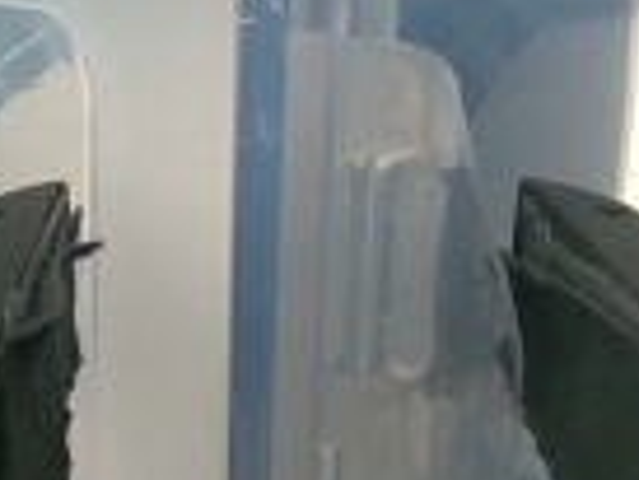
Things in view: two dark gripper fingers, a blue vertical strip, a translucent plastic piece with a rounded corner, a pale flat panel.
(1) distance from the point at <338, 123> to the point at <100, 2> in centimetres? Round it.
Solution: The real-world distance between the point at <338, 123> and the point at <100, 2> is approximately 3 centimetres.
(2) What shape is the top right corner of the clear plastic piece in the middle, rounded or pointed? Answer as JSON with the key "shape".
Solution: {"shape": "rounded"}
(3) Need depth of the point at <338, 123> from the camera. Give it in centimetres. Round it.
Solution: The distance between the lens and the point at <338, 123> is 9 centimetres.
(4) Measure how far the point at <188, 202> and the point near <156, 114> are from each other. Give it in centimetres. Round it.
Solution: Straight-line distance, the point at <188, 202> to the point near <156, 114>: 1 centimetre.
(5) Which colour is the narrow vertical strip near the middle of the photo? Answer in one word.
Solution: Blue
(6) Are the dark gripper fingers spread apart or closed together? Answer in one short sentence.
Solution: The gripper fingers are spread apart.
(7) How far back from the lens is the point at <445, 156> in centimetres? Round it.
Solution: The distance from the camera to the point at <445, 156> is 10 centimetres.
